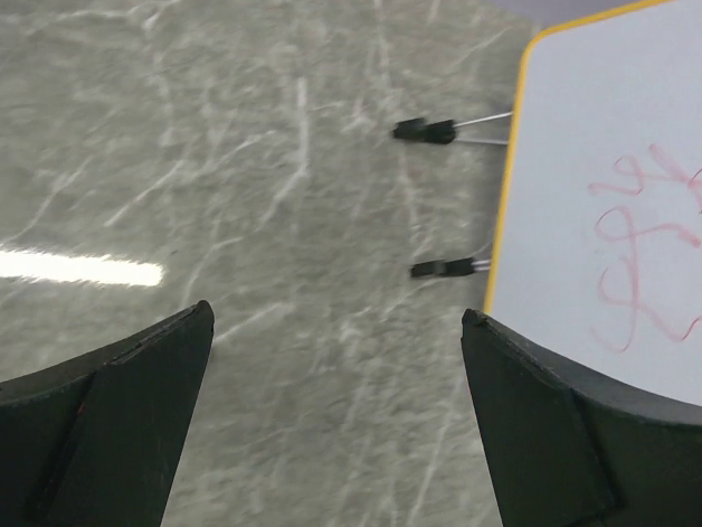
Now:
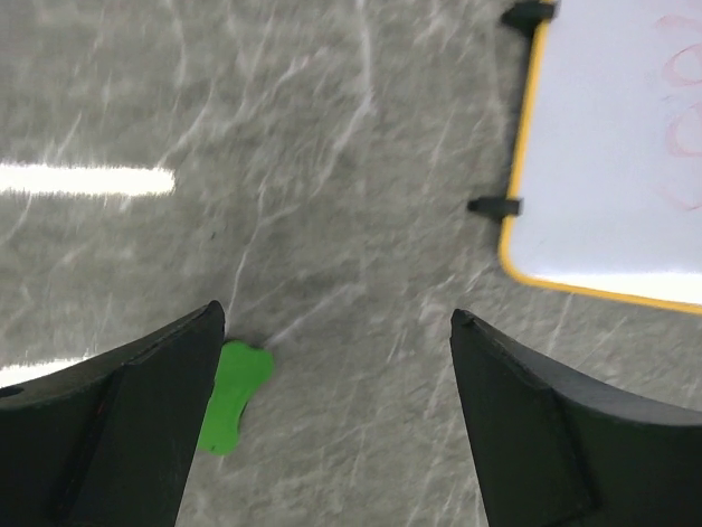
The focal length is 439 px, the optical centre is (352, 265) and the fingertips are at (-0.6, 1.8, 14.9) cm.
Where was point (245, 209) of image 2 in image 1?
[201, 235]
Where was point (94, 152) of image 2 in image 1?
[95, 183]
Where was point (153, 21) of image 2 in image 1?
[152, 103]
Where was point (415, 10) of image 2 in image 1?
[342, 111]
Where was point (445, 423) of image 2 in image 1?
[362, 438]
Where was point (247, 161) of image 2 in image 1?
[207, 201]
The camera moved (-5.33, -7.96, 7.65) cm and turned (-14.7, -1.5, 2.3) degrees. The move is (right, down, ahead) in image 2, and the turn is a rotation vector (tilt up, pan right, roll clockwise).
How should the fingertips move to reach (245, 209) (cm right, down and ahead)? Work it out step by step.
In image 1: (201, 235)
Lens distortion: small
Corrected for the turn = (201, 235) rotated by (14.7, 1.5, -2.3) degrees = (203, 124)
Parallax in y = 124 − 209 = -85 px
Pixels from centre = 124 − 265 = -141 px
Depth = (focal length × move down − pixels from centre × move ahead) / parallax = (439 × (-7.96) − (-141) × 7.65) / (-85) = (-3494.44 − (-1078.65)) / (-85) = -2415.79 / (-85) = 28.4 cm
Right of the camera = (x − centre x) × depth / focal length = (245 − 352) × 28.4 / 439 = -6.9 cm
Down from the camera = (y − centre y) × depth / focal length = (209 − 265) × 28.4 / 439 = -3.6 cm
From the fingertips = (right, down, depth) − fingertips = (-6.9, -3.6, 28.4) − (-0.6, 1.8, 14.9) = (-6.3, -5.4, 13.5) cm
Is that point where the fingertips would close? no
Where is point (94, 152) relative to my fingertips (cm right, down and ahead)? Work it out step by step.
In image 1: (95, 183)
Lens distortion: small
Corrected for the turn = (95, 183) rotated by (14.7, 1.5, -2.3) degrees = (84, 71)
Parallax in y = 71 − 152 = -81 px
Pixels from centre = 71 − 265 = -194 px
Depth = (focal length × move down − pixels from centre × move ahead) / parallax = (439 × (-7.96) − (-194) × 7.65) / (-81) = (-3494.44 − (-1484.1)) / (-81) = -2010.34 / (-81) = 24.8 cm
Right of the camera ≈ -14.8 cm
Down from the camera ≈ -6.5 cm
From the fingertips = (right, down, depth) − fingertips = (-14.8, -6.5, 24.8) − (-0.6, 1.8, 14.9) = (-14.2, -8.3, 9.9) cm
Is that point where the fingertips would close? no
